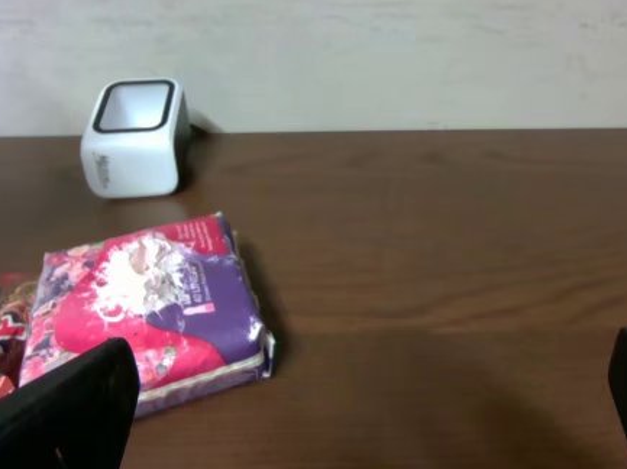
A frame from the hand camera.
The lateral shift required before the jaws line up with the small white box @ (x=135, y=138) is 22.2 cm left.
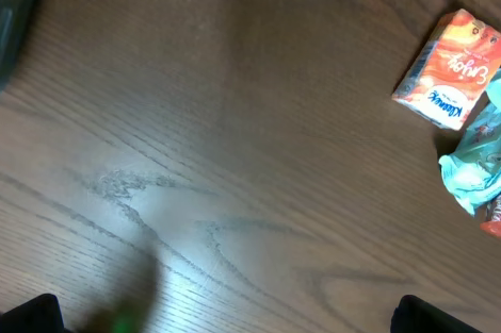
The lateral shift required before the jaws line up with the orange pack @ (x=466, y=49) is 17.7 cm right.
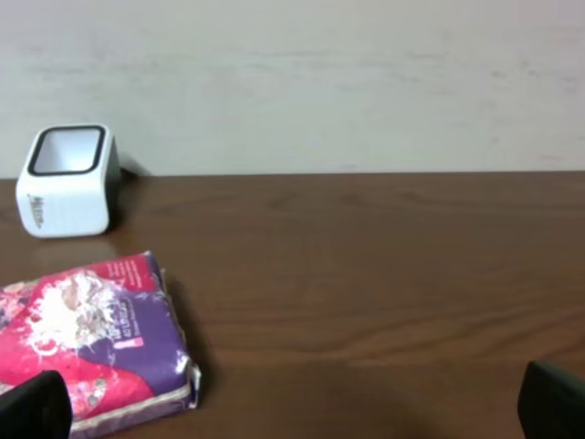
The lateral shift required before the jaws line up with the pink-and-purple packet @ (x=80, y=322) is 12.5 cm left.
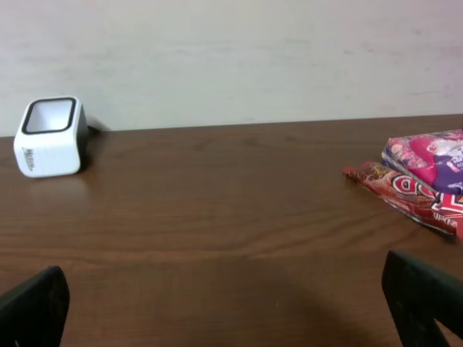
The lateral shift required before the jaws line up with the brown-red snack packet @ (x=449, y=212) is 23.4 cm right.
